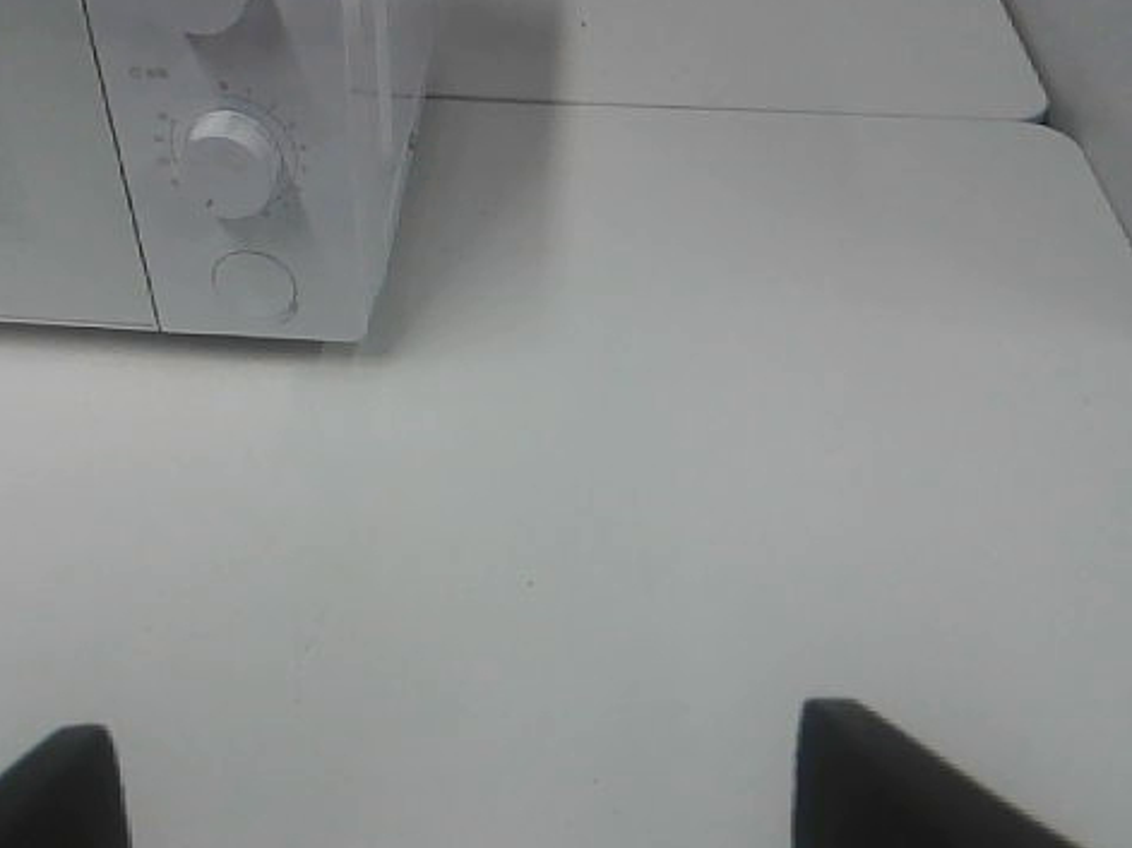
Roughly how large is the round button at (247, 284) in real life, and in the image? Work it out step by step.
Physical span ~ 3.5 cm
Edges: (215, 284), (296, 284)
Apparent span = 296 - 215 = 81 px
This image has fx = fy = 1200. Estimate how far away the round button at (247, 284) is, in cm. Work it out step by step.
Depth = focal length * physical span / apparent span = 1200 * 3.5 / 81 = 51.9 cm
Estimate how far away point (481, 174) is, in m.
0.642
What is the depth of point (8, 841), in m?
0.092
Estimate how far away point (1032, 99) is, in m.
0.704
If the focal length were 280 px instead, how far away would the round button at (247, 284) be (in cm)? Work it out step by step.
Depth = focal length * physical span / apparent span = 280 * 3.5 / 81 = 12.1 cm
